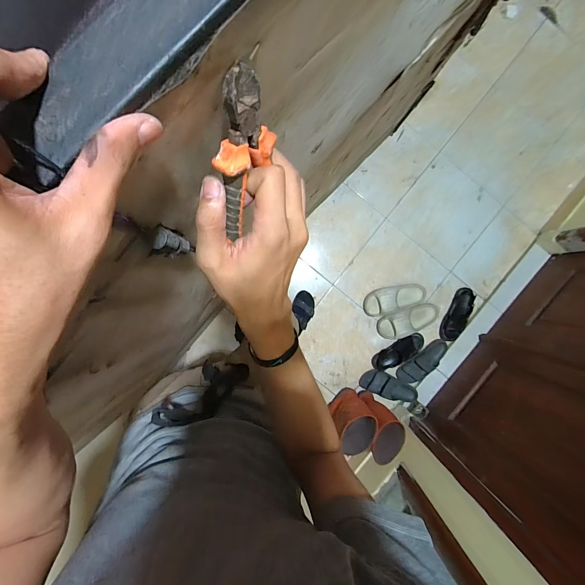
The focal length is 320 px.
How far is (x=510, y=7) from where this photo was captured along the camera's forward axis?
1.622 metres

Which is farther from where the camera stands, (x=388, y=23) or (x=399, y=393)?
(x=399, y=393)

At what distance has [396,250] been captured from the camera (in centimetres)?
157.2

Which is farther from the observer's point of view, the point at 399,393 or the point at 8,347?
the point at 399,393

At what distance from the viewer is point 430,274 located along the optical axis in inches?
62.40

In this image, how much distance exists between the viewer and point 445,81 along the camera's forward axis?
5.361 feet

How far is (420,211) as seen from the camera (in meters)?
1.588

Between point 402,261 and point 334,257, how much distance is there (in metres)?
0.336

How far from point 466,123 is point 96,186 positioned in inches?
75.70

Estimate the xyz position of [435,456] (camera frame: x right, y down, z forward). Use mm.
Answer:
(526, 602, 1181)

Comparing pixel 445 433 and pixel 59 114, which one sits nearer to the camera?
pixel 59 114

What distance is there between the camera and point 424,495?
1121mm

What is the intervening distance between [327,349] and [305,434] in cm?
121.8

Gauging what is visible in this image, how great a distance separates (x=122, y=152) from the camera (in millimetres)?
148

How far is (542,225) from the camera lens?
165.1cm

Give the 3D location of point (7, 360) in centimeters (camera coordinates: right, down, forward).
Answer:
(-10.9, 2.6, 12.3)

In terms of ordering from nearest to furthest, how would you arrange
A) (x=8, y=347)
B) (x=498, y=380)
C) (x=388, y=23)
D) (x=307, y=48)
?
1. (x=8, y=347)
2. (x=307, y=48)
3. (x=388, y=23)
4. (x=498, y=380)

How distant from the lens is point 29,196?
12.5 cm

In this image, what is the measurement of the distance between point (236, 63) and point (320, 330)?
56.15 inches

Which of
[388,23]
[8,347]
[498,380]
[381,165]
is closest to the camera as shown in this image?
[8,347]

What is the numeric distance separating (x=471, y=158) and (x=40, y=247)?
1916 mm

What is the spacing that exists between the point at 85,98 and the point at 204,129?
8.5 cm

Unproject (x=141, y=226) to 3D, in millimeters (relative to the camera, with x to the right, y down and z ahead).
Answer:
(-119, -52, 253)
